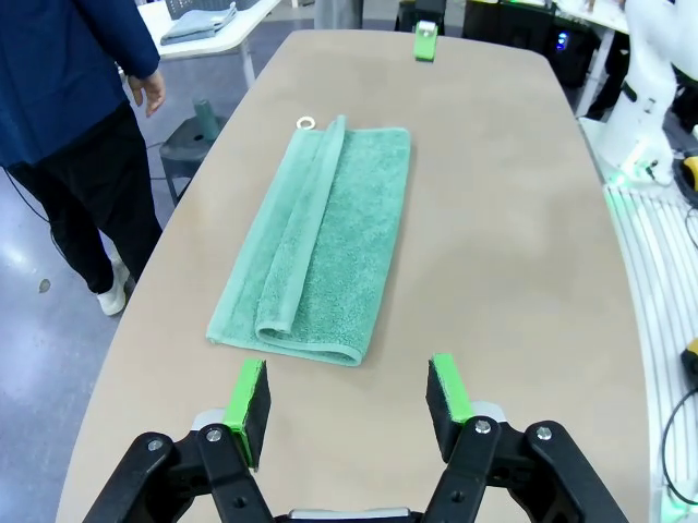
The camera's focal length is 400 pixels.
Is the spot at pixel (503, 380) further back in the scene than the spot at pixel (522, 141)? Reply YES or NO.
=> NO.
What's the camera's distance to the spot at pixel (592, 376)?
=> 34.6 cm.
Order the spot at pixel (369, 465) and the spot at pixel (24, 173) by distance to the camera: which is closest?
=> The spot at pixel (369, 465).
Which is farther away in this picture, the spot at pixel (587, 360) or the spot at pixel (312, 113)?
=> The spot at pixel (312, 113).
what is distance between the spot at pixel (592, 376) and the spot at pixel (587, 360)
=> 1.9 cm.
